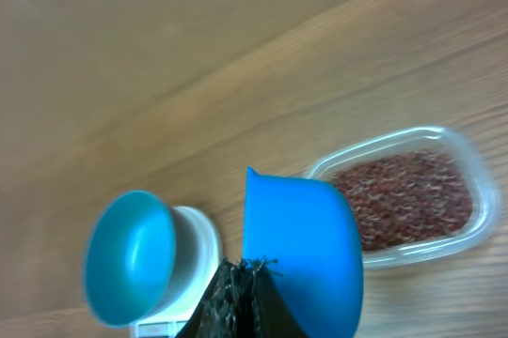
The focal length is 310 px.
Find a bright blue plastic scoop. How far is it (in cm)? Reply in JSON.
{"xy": [300, 223], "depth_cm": 11.0}
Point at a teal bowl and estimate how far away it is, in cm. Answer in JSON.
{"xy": [131, 253], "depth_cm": 45.8}
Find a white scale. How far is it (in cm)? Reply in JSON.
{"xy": [164, 324], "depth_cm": 41.9}
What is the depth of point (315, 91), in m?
0.44
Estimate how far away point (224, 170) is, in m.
0.48
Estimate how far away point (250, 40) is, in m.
0.53
